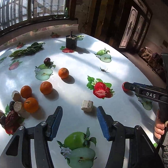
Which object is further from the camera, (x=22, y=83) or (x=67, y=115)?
(x=22, y=83)

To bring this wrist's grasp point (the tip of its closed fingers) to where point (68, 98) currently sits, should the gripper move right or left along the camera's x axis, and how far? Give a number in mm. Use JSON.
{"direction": "left", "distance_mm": 30}

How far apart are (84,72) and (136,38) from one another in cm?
373.9

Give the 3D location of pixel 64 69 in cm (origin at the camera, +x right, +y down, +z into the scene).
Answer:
(-5.6, -4.3, 22.0)

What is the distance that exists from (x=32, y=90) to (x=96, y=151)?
0.223 meters

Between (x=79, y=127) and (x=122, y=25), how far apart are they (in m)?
2.496

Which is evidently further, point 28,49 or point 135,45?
point 135,45

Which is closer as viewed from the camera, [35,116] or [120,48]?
[35,116]

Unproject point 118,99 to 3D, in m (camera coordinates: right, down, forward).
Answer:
(0.098, 0.043, 0.210)

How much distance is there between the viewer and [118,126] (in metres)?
0.069

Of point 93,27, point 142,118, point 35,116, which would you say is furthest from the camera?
point 93,27

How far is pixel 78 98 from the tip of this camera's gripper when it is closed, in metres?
0.067

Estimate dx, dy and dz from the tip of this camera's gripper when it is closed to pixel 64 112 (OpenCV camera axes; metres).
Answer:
(-0.035, 0.024, 0.038)

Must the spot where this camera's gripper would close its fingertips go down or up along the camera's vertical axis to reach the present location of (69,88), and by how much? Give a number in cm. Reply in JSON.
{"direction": "up", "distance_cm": 2.9}

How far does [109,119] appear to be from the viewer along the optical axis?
8.3 centimetres

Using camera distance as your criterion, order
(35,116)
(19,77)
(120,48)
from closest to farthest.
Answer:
1. (35,116)
2. (19,77)
3. (120,48)

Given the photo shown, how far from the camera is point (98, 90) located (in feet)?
0.720

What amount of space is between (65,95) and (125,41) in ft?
9.881

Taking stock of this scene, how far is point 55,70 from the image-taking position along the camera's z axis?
0.249m

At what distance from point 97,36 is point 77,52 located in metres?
1.086

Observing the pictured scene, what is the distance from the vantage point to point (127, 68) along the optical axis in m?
0.286

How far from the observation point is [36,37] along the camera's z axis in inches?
16.89

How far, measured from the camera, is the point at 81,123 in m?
0.156

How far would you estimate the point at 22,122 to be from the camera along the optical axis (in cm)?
12.6

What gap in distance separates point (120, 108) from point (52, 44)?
0.446m

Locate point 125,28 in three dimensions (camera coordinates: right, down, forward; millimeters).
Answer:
(1280, -1682, 1718)

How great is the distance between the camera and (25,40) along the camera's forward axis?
1.296 feet
